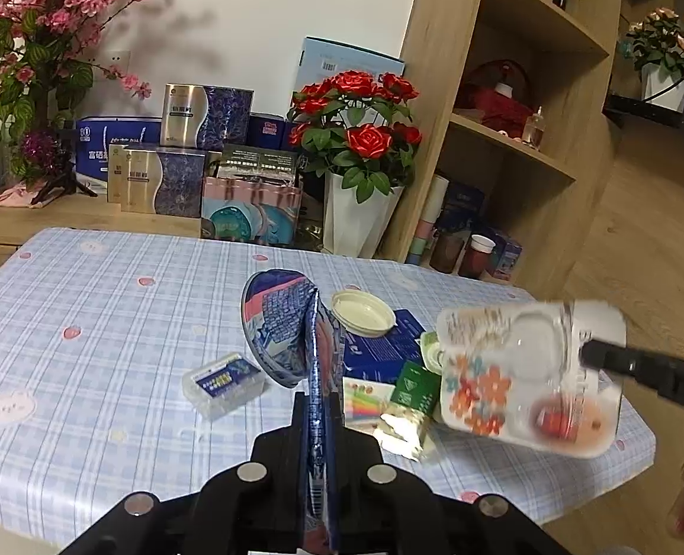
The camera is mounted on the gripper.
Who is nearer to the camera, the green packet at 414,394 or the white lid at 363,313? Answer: green packet
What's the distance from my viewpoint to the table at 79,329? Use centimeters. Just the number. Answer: 37.5
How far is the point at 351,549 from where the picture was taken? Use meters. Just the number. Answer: 0.060
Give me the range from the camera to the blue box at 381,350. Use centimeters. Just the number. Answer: 44.3
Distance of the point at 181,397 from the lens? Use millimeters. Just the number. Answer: 342
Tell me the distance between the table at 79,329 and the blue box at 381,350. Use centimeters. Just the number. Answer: 39.1
